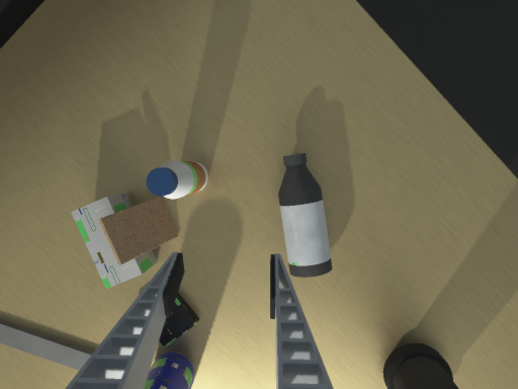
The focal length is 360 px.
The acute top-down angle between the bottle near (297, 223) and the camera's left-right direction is 81 degrees.
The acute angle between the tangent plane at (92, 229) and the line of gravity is 90 degrees.
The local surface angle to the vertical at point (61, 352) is 90 degrees.
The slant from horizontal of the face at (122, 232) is 55 degrees.
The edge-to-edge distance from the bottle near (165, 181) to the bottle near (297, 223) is 0.101 m.
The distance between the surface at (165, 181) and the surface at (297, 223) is 0.172 m.
